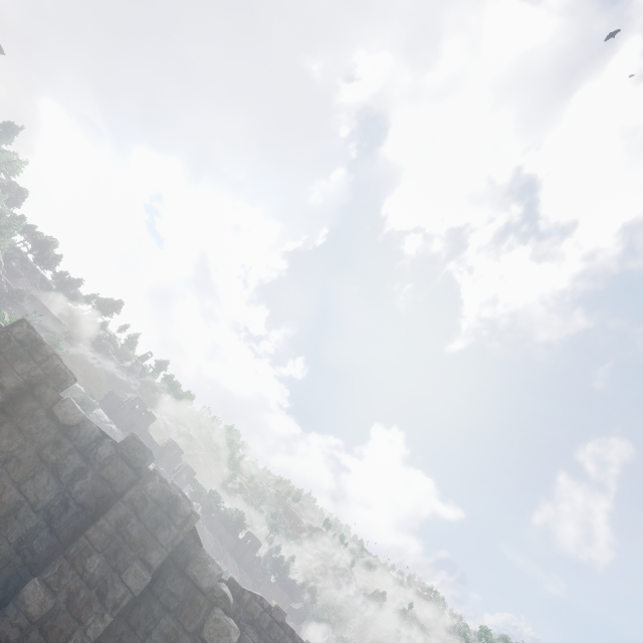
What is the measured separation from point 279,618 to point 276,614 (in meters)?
0.19

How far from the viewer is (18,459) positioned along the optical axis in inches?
232

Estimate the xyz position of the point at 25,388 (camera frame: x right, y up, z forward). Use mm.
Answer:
(-5856, -1322, 6363)

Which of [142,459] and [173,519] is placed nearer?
[173,519]

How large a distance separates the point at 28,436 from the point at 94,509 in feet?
6.28

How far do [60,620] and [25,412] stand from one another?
3.60 metres

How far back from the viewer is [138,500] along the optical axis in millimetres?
5812

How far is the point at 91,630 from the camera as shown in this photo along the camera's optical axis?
15.9 ft

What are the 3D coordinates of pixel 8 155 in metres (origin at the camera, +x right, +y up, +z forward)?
(-70.21, 37.30, 72.12)

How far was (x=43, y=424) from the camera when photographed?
6270 millimetres

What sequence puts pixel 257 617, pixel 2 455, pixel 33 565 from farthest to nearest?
1. pixel 257 617
2. pixel 2 455
3. pixel 33 565

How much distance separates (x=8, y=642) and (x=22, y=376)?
13.4 feet

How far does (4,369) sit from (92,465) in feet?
8.28

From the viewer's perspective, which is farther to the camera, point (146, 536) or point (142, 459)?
point (142, 459)

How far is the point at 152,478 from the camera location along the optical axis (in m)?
6.05

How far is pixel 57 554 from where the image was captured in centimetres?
542

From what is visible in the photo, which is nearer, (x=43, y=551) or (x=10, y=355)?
(x=43, y=551)

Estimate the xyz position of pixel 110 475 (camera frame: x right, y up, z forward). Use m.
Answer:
(-4.07, -2.97, 6.19)

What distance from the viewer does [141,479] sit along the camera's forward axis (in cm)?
601

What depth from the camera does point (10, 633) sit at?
4.59m

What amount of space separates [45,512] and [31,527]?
0.82 ft

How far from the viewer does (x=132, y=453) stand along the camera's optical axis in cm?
643

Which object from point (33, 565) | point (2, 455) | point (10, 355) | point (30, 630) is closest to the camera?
point (30, 630)
